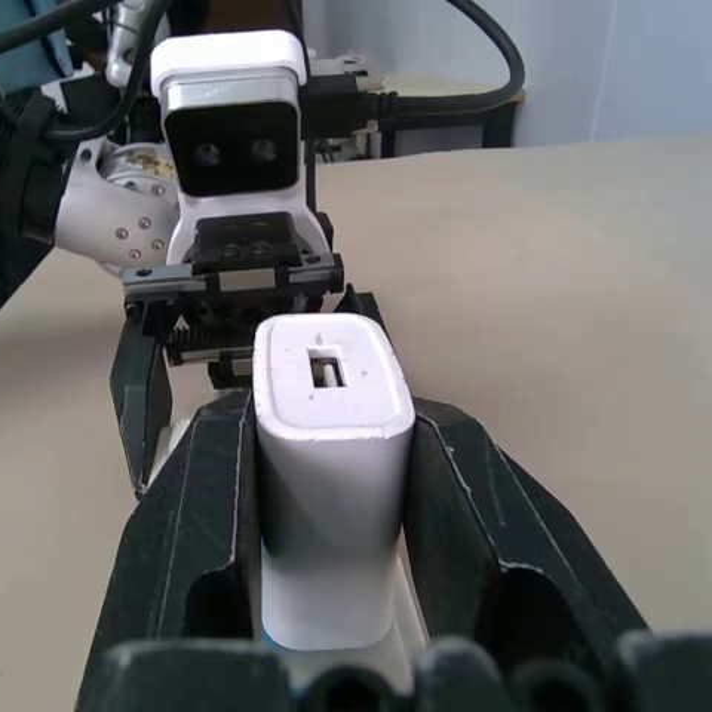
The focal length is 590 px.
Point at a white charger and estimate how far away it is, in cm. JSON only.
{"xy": [333, 396], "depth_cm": 8.4}
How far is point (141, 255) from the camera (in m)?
0.26
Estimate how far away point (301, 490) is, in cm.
8.2
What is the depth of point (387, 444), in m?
0.08
